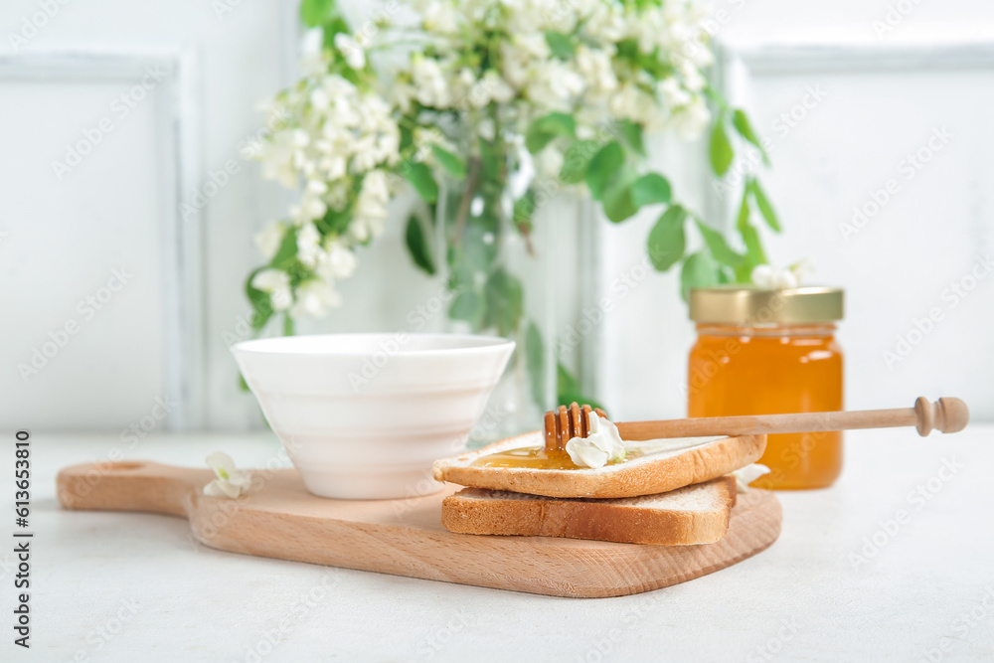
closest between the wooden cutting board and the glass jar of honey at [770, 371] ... the wooden cutting board
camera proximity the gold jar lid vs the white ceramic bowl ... the white ceramic bowl
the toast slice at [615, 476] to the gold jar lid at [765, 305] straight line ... 161 millimetres
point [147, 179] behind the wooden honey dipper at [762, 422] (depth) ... 314 millimetres
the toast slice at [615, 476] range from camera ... 480 millimetres
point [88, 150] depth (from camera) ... 827 millimetres
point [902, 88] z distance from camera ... 819 millimetres
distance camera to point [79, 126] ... 827 millimetres
